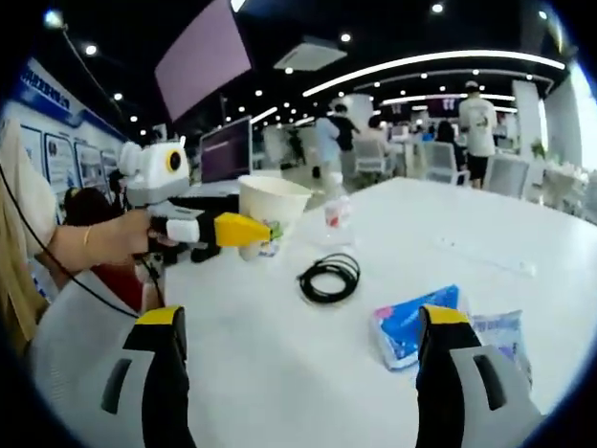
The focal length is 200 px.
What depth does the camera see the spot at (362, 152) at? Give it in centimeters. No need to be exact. About 283 centimeters from the camera.
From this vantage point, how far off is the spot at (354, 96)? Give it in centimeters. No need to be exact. Depth: 447 centimeters.
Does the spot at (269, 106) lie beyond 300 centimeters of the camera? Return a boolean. true
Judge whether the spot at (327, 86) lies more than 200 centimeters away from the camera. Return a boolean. true
